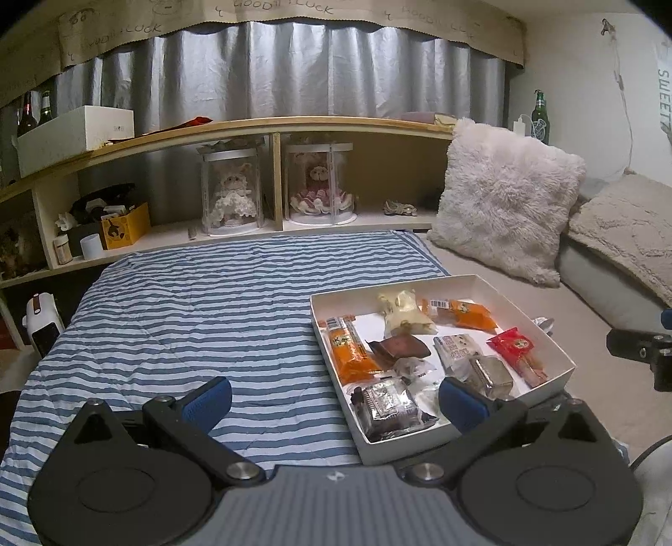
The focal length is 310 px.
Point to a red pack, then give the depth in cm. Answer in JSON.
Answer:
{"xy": [514, 344], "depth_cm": 41.1}

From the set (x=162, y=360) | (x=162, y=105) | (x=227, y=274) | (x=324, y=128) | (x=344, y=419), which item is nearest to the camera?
(x=344, y=419)

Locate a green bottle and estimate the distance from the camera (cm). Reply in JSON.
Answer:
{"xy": [539, 117], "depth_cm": 86.6}

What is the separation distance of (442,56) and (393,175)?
54.1 centimetres

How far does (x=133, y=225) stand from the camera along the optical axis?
0.744m

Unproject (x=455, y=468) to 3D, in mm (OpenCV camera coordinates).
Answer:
(27, 37, 61)

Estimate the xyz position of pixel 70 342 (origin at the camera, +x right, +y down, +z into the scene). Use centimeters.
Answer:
(-43.6, 5.9, 37.9)

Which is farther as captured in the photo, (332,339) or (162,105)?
(162,105)

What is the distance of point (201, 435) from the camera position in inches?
2.84

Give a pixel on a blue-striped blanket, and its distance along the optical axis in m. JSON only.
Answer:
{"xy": [201, 311], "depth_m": 0.495}

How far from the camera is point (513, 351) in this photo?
0.401 meters

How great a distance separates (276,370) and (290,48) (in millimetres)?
987

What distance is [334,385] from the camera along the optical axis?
0.371 metres

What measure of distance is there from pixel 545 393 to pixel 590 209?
21.96 inches

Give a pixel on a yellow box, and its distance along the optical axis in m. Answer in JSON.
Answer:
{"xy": [124, 227], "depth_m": 0.704}

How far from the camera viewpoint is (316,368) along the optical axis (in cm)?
41.5

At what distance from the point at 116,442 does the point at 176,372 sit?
35.3cm

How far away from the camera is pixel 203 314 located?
490 mm

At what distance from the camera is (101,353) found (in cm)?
37.4

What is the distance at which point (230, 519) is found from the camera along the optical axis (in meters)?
0.045

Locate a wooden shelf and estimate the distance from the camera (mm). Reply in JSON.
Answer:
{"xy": [269, 130], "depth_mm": 628}

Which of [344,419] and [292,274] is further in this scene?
[292,274]

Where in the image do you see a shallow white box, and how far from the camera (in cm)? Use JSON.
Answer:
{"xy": [536, 344], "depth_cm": 40.3}
